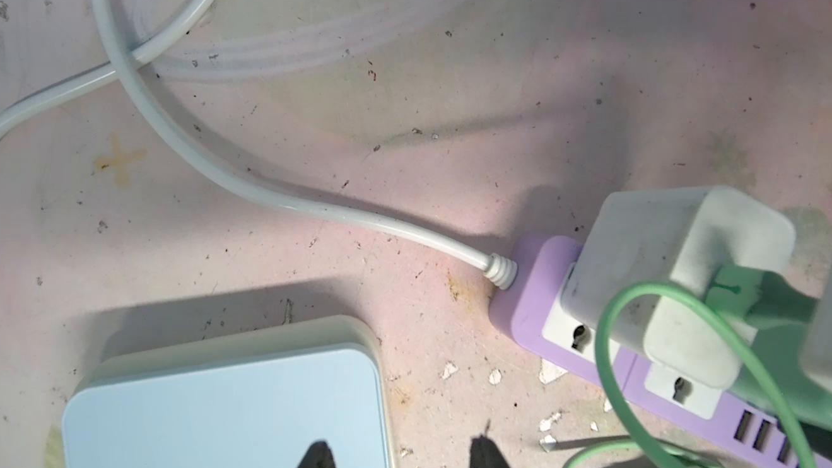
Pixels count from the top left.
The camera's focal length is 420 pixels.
[INFO] gripper advance needed to reach the flat green USB plug located at (760, 297): 2.9 cm
[INFO] distance camera to the long purple power strip located at (527, 302): 17.6 cm
[INFO] the flat green USB plug located at (760, 297) left-right relation to gripper: right
[INFO] the long purple power strip located at (527, 302) horizontal side vs hand: right
